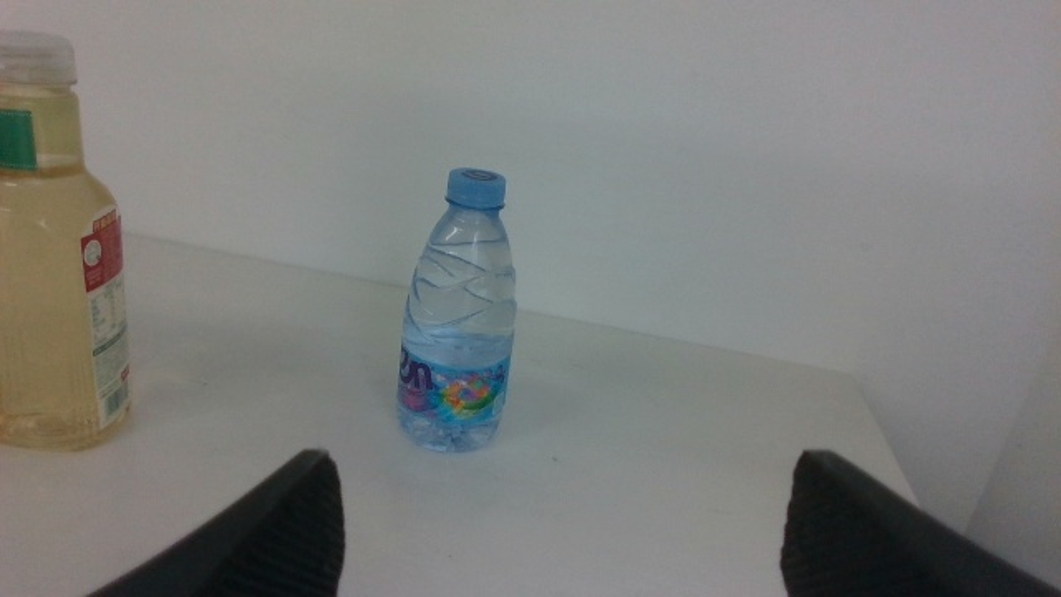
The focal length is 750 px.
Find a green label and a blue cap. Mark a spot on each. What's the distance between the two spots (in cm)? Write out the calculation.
Green label: pixel (17, 118), depth ≈ 33.6 cm
Blue cap: pixel (476, 184), depth ≈ 40.7 cm
Gap across the image ≈ 20.1 cm
Depth gap = 40.7 - 33.6 = 7.1 cm
Straight-line distance = √(gap across the image² + depth gap²) = √(20.1² + 7.1²) = 21.3 cm
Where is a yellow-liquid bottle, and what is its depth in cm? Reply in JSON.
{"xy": [63, 337], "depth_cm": 37.8}
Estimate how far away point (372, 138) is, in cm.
64.3
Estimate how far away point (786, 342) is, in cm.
66.8
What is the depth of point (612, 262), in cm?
65.9
